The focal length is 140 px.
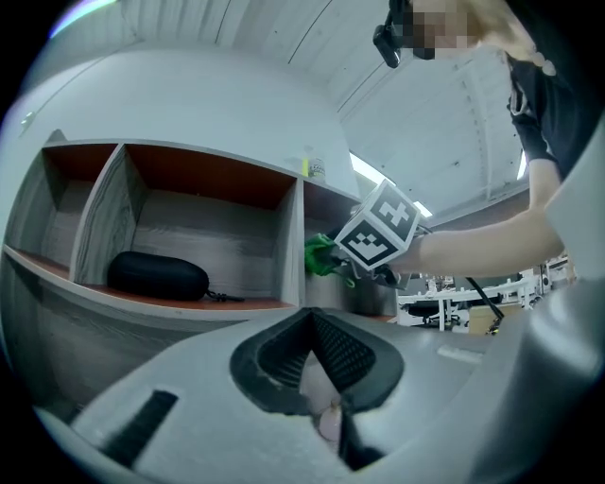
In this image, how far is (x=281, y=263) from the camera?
0.25 meters

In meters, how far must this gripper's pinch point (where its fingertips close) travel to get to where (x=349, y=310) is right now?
0.33

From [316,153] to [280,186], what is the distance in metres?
0.21

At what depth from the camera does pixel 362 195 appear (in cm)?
294.0

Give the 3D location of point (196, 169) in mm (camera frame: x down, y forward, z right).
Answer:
(-118, 191, -183)

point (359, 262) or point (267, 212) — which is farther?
point (267, 212)

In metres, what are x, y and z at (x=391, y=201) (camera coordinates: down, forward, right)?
(-0.043, 0.143, 0.097)

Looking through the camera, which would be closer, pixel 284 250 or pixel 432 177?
pixel 284 250

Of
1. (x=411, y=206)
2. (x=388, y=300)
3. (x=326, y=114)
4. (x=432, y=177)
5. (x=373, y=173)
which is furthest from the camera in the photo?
(x=432, y=177)

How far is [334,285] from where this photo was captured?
0.38 m

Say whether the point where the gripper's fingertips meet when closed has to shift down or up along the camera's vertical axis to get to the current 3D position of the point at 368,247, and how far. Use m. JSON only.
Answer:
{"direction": "up", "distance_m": 0.045}

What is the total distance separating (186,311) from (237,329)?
9.3 centimetres

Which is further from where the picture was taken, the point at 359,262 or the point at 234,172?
the point at 234,172

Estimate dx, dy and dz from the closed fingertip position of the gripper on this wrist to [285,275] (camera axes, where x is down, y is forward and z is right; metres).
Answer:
(0.006, 0.120, -0.041)

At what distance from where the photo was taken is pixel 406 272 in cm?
18.0

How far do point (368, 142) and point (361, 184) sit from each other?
108.5cm

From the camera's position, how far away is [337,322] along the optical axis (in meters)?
0.08

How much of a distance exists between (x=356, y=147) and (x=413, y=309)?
2.62 meters

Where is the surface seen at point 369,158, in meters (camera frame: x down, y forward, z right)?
(-1.307, 1.999, 1.024)

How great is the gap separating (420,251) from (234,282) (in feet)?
1.01

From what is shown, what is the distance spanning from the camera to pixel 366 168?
1.69m

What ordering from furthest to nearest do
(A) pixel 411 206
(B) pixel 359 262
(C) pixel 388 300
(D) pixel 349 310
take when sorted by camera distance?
1. (D) pixel 349 310
2. (C) pixel 388 300
3. (B) pixel 359 262
4. (A) pixel 411 206

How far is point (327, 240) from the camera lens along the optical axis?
0.29 m

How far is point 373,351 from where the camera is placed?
5.2 cm

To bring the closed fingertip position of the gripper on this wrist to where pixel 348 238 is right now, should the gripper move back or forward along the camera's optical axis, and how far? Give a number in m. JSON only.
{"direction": "forward", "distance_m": 0.058}

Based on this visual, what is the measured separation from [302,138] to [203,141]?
1.146 feet

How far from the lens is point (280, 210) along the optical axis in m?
0.29
